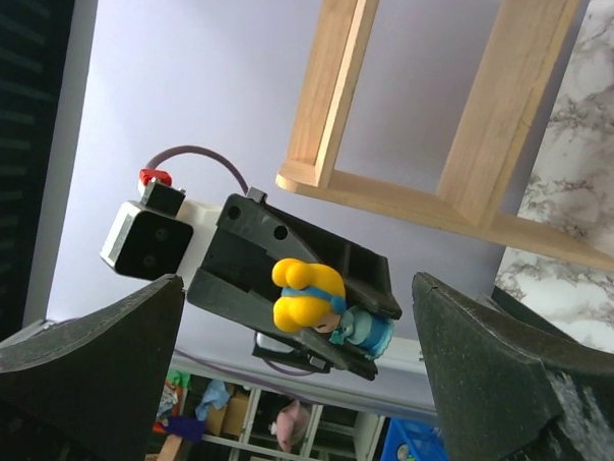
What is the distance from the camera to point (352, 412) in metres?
2.90

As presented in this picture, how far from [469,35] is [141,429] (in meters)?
0.87

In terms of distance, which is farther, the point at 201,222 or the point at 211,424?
the point at 211,424

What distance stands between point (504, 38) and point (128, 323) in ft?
2.10

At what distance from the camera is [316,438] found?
2809 mm

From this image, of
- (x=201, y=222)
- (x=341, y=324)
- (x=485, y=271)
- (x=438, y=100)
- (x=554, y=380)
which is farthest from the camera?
(x=485, y=271)

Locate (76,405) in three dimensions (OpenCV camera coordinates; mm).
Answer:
(-47, 36, 82)

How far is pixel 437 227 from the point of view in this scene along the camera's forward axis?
50.6 centimetres

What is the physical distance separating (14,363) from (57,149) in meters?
2.91

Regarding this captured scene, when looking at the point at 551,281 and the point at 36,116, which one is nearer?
the point at 551,281

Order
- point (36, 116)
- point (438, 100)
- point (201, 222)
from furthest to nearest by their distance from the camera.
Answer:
point (36, 116) > point (438, 100) > point (201, 222)

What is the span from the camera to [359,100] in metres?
0.80

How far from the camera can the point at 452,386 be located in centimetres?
10.5

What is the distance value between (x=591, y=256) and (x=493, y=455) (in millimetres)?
563

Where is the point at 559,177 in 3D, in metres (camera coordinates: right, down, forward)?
(0.453, -0.095, 0.702)

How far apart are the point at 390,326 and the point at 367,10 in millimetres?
377

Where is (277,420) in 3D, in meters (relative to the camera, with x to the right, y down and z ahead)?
(-0.184, 1.162, 2.442)

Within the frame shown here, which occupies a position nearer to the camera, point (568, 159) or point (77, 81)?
point (568, 159)

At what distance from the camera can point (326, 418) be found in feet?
9.44

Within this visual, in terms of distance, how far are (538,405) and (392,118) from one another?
2.593ft

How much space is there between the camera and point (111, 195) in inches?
32.72

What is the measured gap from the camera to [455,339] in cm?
10.3

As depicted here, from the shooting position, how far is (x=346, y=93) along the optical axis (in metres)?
0.46
